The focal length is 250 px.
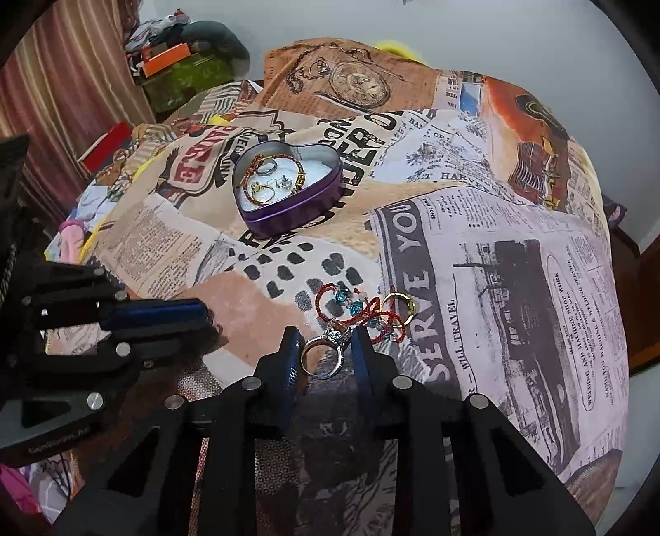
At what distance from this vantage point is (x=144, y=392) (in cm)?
10.1

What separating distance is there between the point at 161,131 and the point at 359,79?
28.60 inches

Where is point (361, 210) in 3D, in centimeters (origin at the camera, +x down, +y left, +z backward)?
(-4.8, -3.0, -19.2)

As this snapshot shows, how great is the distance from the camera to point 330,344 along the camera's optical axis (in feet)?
0.392

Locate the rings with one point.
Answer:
(324,355)

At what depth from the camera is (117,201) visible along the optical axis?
1.734 feet

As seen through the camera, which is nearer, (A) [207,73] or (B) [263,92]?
(B) [263,92]

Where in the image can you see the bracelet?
(355,307)

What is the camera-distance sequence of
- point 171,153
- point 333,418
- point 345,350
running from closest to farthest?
point 333,418
point 345,350
point 171,153

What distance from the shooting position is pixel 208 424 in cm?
6.0

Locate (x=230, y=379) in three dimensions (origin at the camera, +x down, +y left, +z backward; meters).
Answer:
(0.049, 0.042, -0.105)

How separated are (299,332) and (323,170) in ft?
0.481

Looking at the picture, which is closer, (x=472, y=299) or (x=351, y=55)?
(x=472, y=299)

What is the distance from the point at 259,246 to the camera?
206 mm

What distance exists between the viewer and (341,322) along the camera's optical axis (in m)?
0.127

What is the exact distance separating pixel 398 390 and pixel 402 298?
6.6cm

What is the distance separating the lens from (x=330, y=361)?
0.114 meters

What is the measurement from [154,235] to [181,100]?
1.455 m

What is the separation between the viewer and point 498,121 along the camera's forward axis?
13.84 inches
